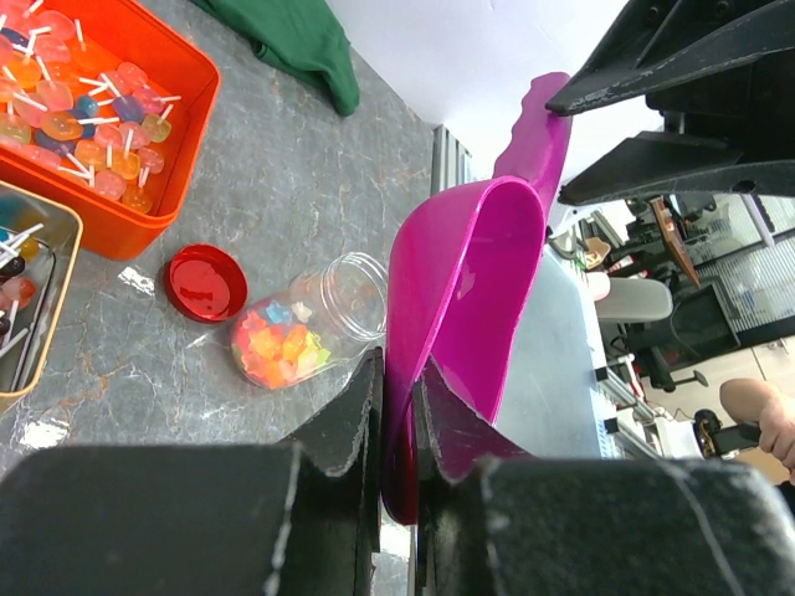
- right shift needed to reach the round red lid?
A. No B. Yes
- A
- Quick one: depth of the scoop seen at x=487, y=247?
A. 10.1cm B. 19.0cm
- B
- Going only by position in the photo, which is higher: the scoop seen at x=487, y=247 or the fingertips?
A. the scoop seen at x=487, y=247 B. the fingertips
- A
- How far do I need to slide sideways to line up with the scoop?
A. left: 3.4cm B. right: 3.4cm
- B
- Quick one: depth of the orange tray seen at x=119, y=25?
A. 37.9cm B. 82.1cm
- A
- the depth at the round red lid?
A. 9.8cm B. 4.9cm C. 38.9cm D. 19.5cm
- C
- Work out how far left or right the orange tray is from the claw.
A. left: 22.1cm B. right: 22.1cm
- A
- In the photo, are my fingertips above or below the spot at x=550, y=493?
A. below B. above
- B
